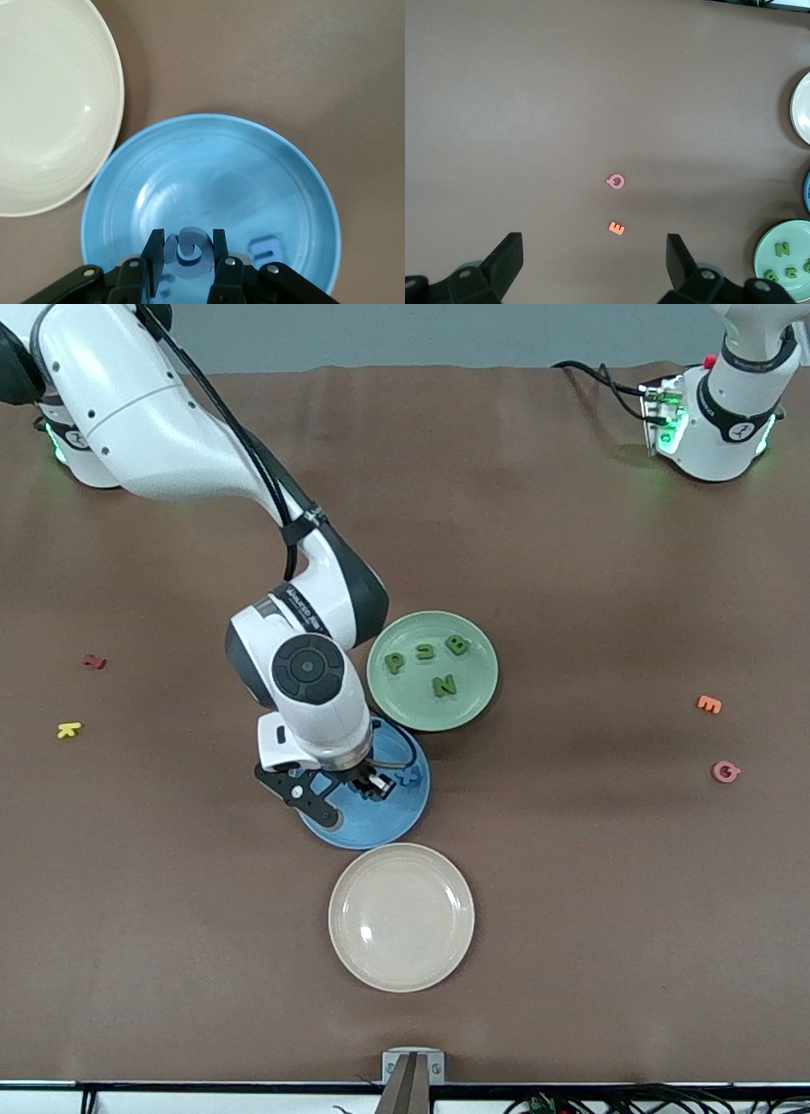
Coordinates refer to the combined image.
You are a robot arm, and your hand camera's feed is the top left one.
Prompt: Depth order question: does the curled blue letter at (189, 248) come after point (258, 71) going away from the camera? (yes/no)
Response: no

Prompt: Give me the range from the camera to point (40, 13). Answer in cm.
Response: The camera is 20.6 centimeters from point (40, 13).

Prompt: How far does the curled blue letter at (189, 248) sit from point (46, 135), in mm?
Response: That's roughly 165 millimeters.

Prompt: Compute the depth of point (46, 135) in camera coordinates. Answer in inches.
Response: Close to 8.5 inches.

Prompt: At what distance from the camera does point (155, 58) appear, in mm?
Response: Its depth is about 205 millimeters.

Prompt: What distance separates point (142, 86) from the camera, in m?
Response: Close to 0.207 meters.

